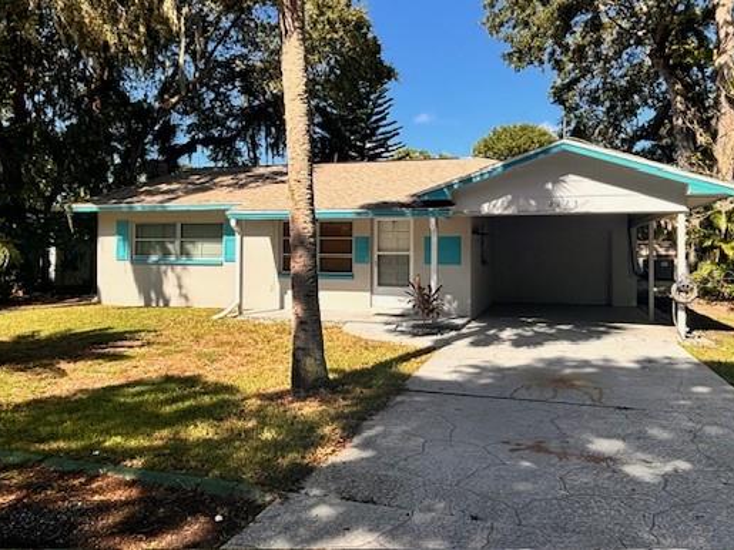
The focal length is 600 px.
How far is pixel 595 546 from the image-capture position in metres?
3.39

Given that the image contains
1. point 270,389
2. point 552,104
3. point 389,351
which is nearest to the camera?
point 270,389

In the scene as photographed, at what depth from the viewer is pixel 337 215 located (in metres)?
13.2

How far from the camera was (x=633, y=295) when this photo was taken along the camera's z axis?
52.6ft

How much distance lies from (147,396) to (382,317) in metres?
7.20

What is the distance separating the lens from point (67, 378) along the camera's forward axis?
762 cm

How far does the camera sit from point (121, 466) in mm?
4533

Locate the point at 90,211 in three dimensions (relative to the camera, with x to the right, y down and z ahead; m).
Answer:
(-7.22, -1.66, 15.68)

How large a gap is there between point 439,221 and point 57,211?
12914 millimetres

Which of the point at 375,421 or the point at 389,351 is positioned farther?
the point at 389,351

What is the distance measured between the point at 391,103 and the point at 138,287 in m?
23.9

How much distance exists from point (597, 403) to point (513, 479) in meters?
2.48

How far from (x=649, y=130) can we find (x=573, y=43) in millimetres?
6406

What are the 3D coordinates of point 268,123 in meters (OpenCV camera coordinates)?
(-4.15, -6.42, 25.31)

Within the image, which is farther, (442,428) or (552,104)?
(552,104)

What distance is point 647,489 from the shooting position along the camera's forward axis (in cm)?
417

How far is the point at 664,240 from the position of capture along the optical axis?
77.9 feet

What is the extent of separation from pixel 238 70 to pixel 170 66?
9.46ft

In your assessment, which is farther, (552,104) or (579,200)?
(552,104)

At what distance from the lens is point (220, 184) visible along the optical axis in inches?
669

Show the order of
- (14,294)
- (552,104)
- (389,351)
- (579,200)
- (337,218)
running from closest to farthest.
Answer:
(389,351) < (579,200) < (337,218) < (14,294) < (552,104)

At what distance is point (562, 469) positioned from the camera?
4.53 metres

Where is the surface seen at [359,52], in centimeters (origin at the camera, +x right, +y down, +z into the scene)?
(-26, -834, 2232)
